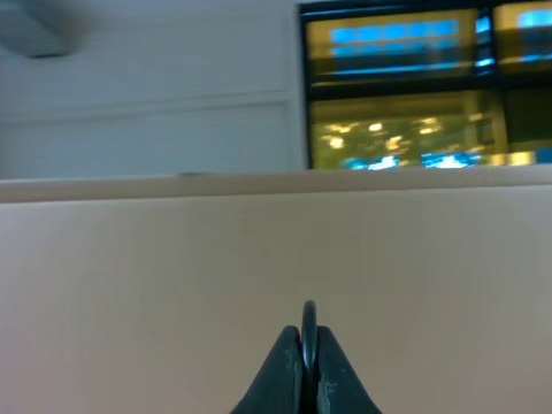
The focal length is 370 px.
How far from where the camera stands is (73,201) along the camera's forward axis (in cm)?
53.0

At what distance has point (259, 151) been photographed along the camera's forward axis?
1601mm

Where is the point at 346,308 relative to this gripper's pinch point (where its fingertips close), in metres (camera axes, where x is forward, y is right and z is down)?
(0.401, 0.088, 0.102)

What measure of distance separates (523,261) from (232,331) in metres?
0.412

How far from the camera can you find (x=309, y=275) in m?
0.502

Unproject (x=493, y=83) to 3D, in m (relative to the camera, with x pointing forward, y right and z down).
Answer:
(1.383, 0.855, -0.485)

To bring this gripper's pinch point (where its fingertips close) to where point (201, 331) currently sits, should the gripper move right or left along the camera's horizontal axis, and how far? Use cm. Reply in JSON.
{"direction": "left", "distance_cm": 10.4}

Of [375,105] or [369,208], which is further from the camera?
[375,105]

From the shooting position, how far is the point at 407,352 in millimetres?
485

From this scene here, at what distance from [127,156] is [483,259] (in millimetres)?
1568

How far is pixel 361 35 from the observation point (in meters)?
1.514

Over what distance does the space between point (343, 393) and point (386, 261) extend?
0.465 metres

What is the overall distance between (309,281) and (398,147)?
113.8 cm

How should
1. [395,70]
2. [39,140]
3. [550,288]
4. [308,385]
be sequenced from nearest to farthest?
1. [308,385]
2. [550,288]
3. [395,70]
4. [39,140]

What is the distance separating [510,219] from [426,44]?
1.218 m

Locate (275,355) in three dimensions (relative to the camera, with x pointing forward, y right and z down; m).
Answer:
(0.075, 0.000, 0.030)

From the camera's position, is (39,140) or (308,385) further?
(39,140)

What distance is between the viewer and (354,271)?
50.1 cm

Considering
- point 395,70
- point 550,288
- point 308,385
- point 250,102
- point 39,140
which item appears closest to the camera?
point 308,385

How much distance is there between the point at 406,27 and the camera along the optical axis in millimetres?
1482

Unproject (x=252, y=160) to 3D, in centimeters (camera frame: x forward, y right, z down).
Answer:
(160.6, -9.6, -19.8)

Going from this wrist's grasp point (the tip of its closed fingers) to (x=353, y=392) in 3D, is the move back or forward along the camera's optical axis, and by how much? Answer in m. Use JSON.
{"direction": "back", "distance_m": 0.034}

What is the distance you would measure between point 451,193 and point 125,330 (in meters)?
0.479

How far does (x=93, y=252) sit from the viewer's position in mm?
520

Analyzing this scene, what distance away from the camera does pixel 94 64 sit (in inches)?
69.20

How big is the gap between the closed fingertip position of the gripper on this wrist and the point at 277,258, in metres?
0.414

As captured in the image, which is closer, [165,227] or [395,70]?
[165,227]
